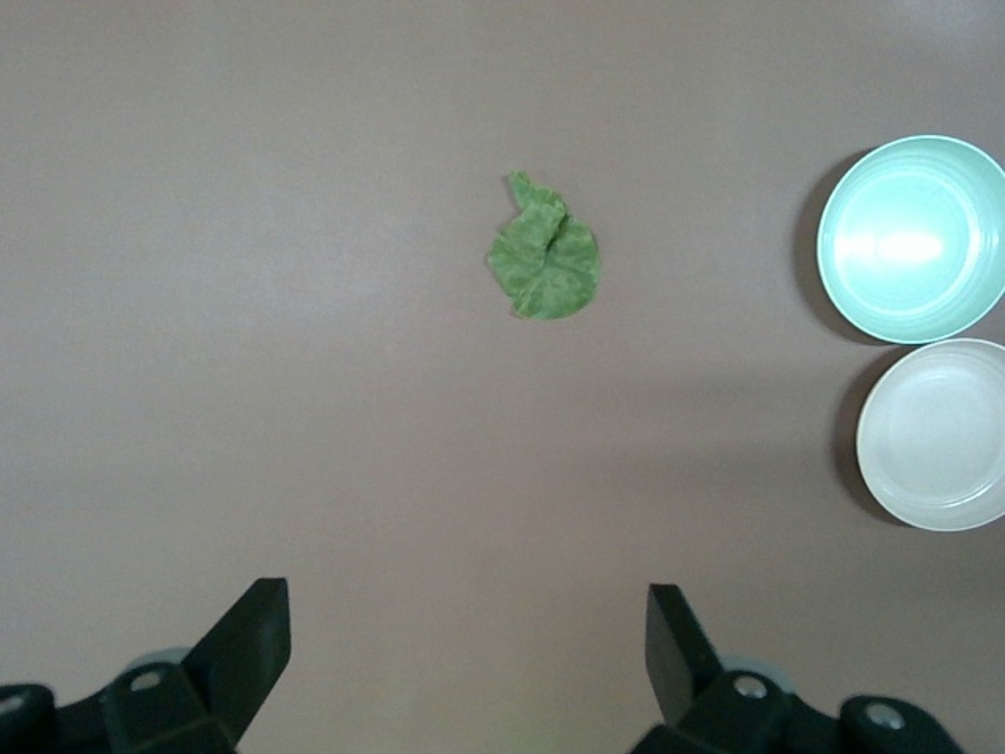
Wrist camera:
> distance camera the green lettuce located at (542, 258)
Answer in centimeters.
60.6 cm.
> How broad is the green lettuce located at (542, 258)? Answer in centimeters.
10.7 cm.
> Quick one: depth of the mint-green plate located at (913, 223)? Answer in centimeters.
60.4 cm.
